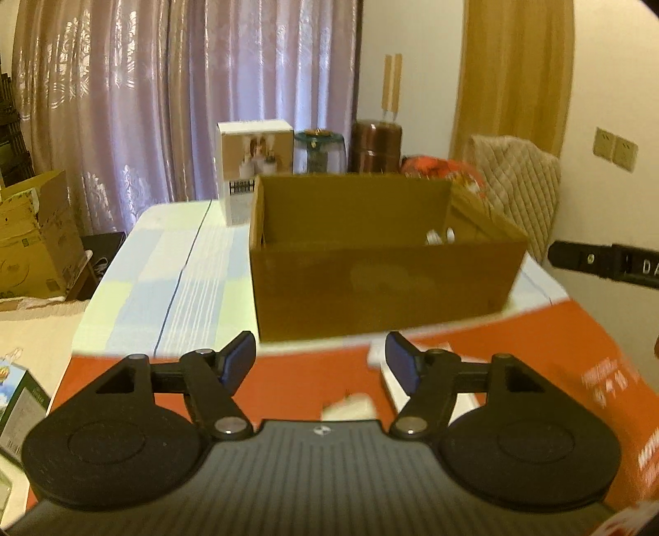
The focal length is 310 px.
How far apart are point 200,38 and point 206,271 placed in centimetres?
120.5

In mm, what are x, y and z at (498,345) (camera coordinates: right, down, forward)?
(230, 107, 341)

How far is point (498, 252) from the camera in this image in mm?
314

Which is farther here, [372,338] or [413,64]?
[413,64]

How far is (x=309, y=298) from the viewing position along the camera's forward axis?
11.91 inches

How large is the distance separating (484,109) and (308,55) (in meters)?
0.879

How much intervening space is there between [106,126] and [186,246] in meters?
1.193

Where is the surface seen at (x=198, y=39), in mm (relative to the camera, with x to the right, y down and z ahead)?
(-545, -982, 1013)

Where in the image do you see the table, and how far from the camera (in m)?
(165,280), 0.418 m

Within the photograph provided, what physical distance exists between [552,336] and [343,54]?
139.9 cm

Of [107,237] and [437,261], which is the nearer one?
[437,261]

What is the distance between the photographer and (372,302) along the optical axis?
0.321 metres

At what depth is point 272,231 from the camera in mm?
485

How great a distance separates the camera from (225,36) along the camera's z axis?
1064 millimetres

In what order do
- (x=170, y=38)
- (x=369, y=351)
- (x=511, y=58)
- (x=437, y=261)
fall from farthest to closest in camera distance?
(x=170, y=38) → (x=511, y=58) → (x=369, y=351) → (x=437, y=261)

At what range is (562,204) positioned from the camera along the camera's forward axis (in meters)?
0.808

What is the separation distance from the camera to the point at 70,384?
0.246 meters

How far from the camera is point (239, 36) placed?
1.078m

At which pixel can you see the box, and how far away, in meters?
(383, 285), 0.308 meters

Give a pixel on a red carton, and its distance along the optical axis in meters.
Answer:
(570, 344), 0.330 meters
